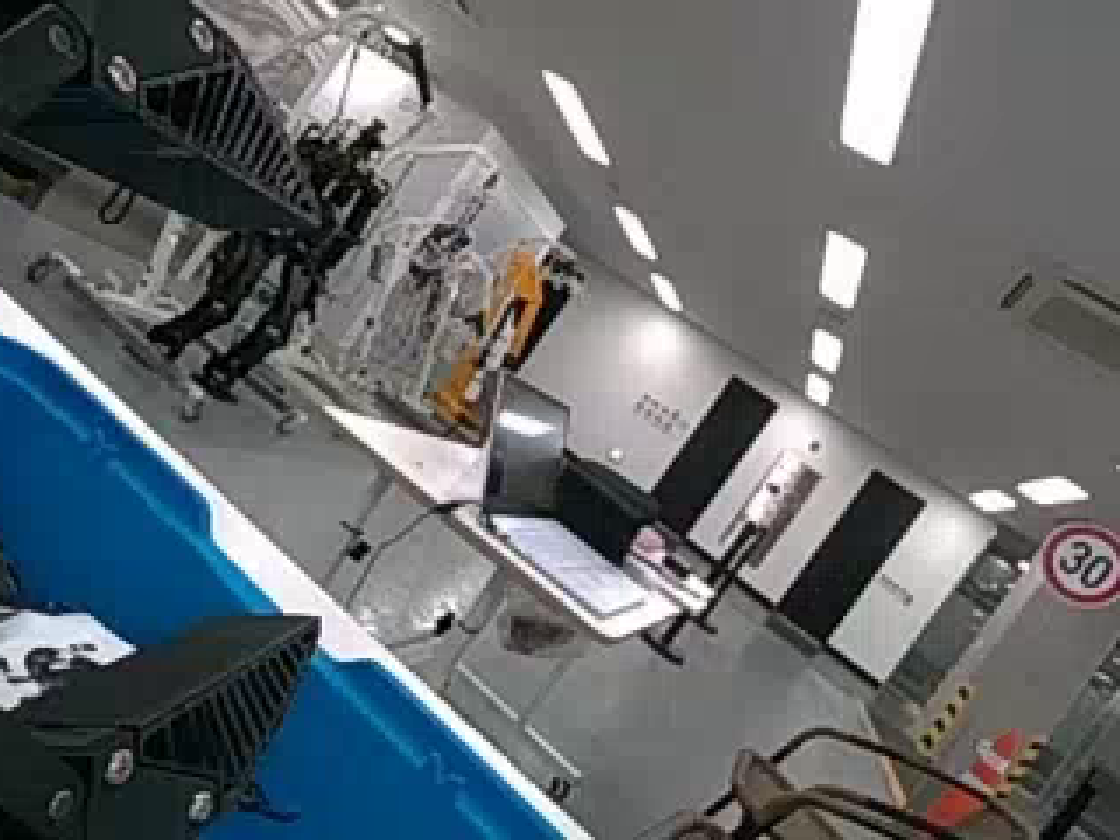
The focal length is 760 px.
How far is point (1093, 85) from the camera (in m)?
2.492
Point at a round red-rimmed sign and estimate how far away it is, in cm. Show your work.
Location: (1090, 565)
Endpoints: (1074, 599), (1101, 531)
Apparent span = sqrt((1101 - 1074)^2 + (599 - 531)^2) = 73 px
Physical span ≈ 41.0 cm
Depth = focal length * physical span / apparent span = 760 * 41.0 / 73 = 426.8 cm
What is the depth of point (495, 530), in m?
1.132
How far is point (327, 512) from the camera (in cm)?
292.7
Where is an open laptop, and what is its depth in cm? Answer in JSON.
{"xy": [530, 453], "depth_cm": 132.8}
